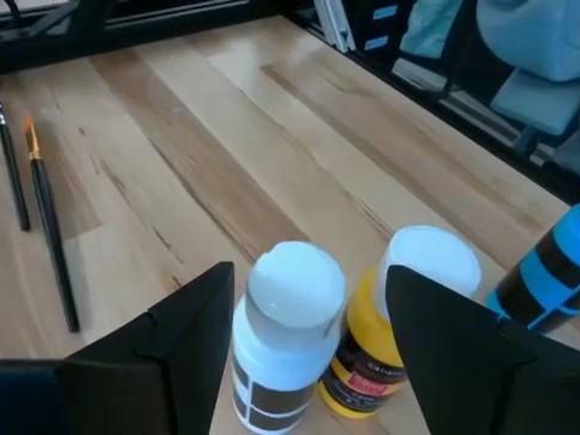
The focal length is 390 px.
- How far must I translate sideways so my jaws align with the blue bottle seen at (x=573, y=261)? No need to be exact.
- 11cm to the right, roughly.
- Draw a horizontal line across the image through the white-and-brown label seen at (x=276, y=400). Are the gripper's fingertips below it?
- No.
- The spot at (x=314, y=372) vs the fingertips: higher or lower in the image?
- In the image, the spot at (x=314, y=372) appears lower than the fingertips.
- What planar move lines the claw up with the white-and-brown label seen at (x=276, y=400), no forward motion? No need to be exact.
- 1cm to the left and 5cm down should do it.
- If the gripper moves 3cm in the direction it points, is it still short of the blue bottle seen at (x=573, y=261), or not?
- yes
